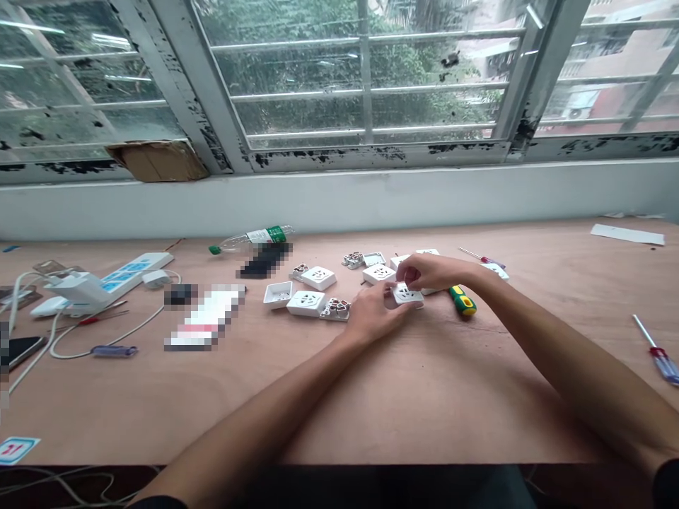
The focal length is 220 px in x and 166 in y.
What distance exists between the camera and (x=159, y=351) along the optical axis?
39.8 cm

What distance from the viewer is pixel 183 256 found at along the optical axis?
0.69 meters

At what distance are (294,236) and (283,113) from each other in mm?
424

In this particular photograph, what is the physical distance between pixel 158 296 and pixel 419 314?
0.54 metres

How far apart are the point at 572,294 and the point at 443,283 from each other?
29.2cm

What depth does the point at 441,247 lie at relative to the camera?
0.55 meters

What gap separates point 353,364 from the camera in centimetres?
30.8

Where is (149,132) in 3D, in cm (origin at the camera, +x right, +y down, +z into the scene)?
(-48.7, -42.2, 64.7)

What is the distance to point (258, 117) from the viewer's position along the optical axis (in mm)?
596

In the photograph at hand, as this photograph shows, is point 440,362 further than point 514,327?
Yes

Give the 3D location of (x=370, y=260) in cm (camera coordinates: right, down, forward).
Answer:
(7.3, 1.6, 50.1)

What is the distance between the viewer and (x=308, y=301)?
1.332 ft

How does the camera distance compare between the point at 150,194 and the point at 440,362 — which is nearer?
the point at 440,362

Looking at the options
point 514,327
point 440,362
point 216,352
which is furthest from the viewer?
point 216,352

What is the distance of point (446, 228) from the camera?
66.9cm

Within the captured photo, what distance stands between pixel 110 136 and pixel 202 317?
72.9 cm

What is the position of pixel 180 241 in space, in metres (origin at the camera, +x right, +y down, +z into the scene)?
(-0.503, -0.057, 0.784)

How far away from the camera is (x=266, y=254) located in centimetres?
63.7

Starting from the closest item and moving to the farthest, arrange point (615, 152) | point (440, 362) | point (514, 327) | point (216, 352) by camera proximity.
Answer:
point (514, 327) < point (440, 362) < point (216, 352) < point (615, 152)

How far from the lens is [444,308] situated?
0.37 metres

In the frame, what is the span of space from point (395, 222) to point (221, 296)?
52.5cm

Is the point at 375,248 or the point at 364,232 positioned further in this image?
the point at 364,232

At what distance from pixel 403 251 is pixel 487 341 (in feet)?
1.02
